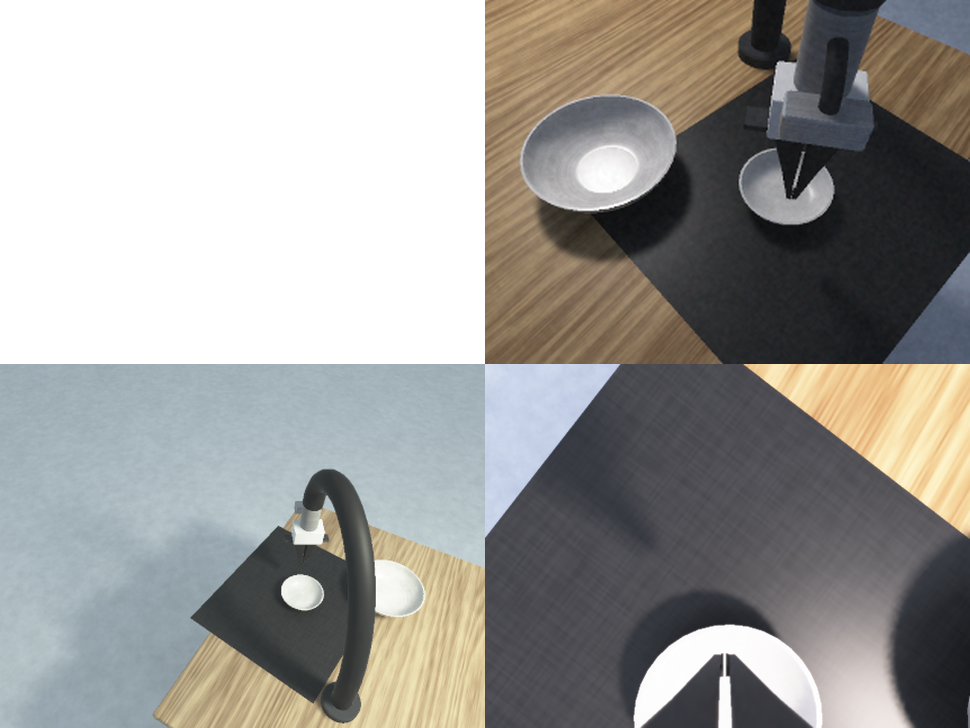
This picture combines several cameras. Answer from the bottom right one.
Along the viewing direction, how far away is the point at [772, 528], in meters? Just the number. 0.233
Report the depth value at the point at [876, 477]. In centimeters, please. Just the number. 23.5
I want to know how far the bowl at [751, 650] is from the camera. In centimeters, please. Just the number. 22.5
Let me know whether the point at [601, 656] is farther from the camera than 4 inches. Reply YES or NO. YES
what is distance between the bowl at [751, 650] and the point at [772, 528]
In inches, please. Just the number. 3.4
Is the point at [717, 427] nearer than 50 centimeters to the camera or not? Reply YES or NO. YES
